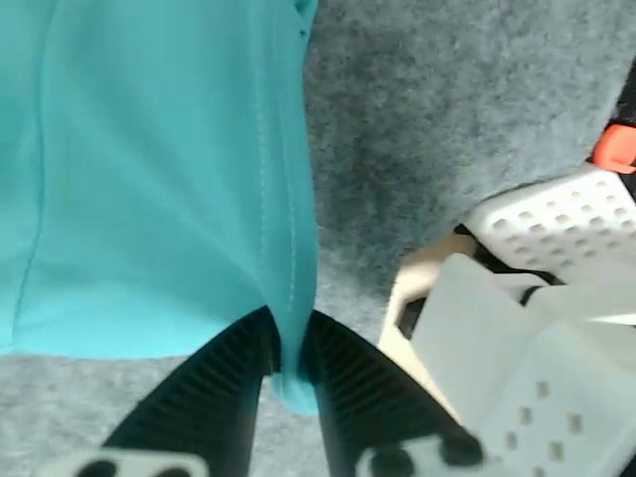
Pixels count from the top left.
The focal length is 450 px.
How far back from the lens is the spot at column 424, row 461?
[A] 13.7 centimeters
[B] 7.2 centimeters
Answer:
B
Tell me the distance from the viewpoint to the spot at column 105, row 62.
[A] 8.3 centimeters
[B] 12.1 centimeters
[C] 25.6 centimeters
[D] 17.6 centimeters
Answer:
B
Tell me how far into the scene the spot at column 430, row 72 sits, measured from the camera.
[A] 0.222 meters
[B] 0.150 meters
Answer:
B
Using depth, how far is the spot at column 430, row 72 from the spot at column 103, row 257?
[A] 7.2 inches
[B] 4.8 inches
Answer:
B
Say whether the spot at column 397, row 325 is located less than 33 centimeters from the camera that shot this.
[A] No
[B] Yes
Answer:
B
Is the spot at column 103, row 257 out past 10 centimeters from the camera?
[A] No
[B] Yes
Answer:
B
